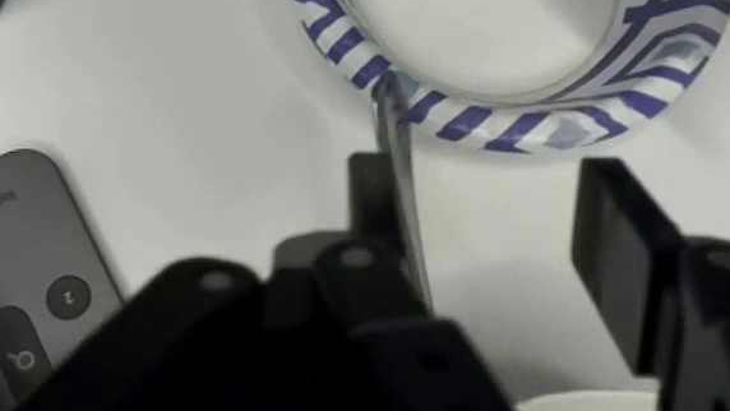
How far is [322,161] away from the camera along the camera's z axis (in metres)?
0.304

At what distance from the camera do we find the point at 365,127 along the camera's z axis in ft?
1.011

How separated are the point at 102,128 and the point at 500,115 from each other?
126 millimetres

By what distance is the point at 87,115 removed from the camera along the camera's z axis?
0.971 feet

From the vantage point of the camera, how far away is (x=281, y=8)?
31.3 cm

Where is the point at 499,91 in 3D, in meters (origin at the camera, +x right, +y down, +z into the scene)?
(0.045, -0.039, 0.317)

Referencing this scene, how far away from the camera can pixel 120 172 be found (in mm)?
294

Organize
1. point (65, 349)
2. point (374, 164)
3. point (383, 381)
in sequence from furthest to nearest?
point (65, 349), point (374, 164), point (383, 381)

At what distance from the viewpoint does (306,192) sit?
11.87 inches

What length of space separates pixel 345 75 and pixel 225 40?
0.165 ft

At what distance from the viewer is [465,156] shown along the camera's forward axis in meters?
0.309

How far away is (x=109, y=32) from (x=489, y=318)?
154mm

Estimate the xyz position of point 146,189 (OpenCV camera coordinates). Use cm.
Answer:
(-6.9, -0.5, 29.4)

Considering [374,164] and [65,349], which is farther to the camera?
[65,349]

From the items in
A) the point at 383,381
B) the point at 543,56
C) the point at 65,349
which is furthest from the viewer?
the point at 543,56

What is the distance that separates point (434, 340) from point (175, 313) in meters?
0.032

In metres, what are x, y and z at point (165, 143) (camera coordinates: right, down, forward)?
(-0.064, -0.020, 0.298)

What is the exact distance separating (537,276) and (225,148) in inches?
4.27

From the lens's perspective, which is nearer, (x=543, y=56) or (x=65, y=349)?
(x=65, y=349)

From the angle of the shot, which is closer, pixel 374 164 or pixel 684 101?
pixel 374 164

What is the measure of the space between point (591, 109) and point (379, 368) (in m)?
0.209

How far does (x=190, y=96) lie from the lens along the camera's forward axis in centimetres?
30.2

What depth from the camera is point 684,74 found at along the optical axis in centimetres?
29.5
